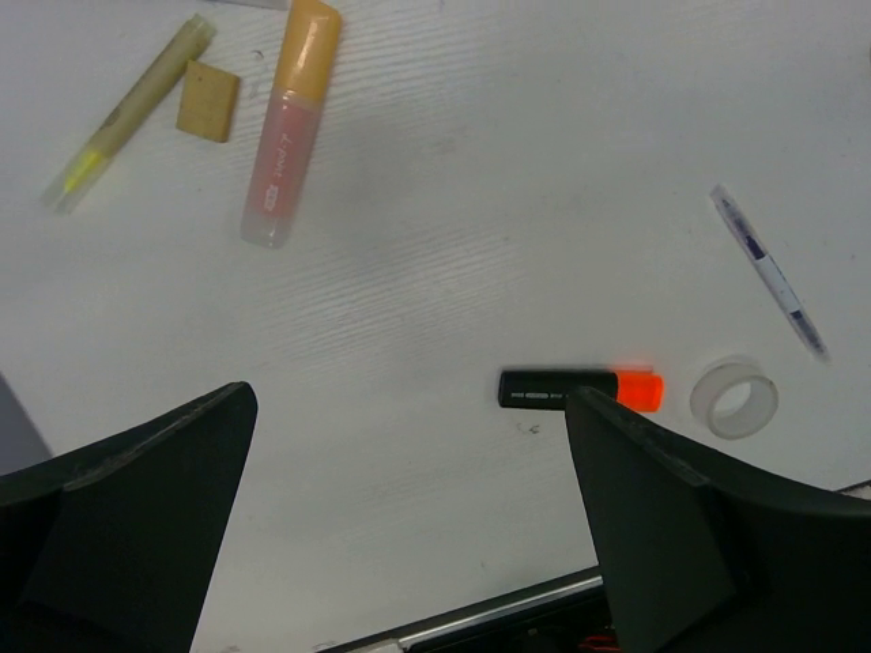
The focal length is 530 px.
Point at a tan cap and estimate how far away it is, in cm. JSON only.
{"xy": [309, 44], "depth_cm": 24.1}
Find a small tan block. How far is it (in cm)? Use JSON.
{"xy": [210, 91], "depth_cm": 24.7}
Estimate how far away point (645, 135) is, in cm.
29.2
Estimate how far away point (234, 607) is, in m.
0.377
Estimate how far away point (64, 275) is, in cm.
28.0
